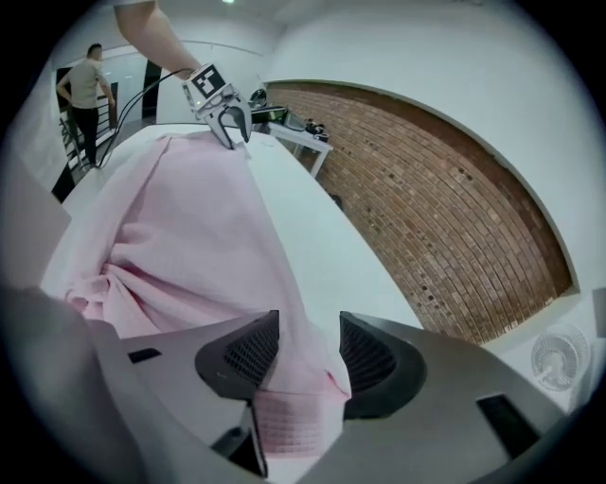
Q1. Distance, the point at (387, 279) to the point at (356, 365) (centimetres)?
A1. 17.8 centimetres

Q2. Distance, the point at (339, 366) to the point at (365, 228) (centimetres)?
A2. 128.3 centimetres

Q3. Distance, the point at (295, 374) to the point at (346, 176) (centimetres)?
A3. 151.9 centimetres

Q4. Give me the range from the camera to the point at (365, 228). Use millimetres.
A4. 1257 millimetres

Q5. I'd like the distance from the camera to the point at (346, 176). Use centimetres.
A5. 132.3 centimetres

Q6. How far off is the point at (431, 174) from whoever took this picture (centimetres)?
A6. 74.9 centimetres

